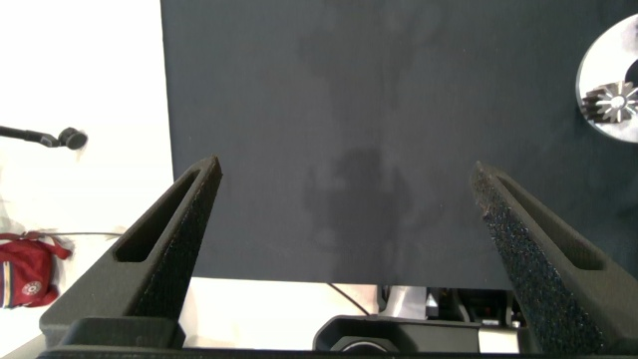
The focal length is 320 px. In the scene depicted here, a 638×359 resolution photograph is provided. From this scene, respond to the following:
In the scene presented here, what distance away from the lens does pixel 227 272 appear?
46.5 centimetres

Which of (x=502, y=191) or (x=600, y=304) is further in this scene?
(x=502, y=191)

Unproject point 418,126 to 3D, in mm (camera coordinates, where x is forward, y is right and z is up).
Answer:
(414, 127, 68)

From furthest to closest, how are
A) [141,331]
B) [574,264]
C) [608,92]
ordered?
[608,92] > [574,264] > [141,331]

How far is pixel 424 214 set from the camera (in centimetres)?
42.4

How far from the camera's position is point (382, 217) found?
1.416ft

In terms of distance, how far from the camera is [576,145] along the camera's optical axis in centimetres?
39.0

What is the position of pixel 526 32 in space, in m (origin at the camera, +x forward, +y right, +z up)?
(0.385, 0.250, 0.176)

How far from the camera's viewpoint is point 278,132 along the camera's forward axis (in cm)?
43.8

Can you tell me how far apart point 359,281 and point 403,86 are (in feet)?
0.869

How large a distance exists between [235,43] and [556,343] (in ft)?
1.484

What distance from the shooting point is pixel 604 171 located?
0.388 meters

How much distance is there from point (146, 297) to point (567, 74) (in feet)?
1.586

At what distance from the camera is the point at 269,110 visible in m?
0.437

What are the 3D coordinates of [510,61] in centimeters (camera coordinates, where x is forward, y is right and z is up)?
(39.1, 23.4, 14.4)

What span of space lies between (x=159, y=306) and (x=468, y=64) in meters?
0.427

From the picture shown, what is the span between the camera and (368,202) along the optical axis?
432 mm

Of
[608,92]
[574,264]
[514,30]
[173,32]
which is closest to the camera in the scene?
[574,264]

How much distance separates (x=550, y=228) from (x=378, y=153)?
0.336 metres

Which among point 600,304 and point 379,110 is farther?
point 379,110

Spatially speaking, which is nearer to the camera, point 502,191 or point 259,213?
point 502,191

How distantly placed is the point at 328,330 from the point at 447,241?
20.2 cm

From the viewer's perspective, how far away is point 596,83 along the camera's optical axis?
1.220ft
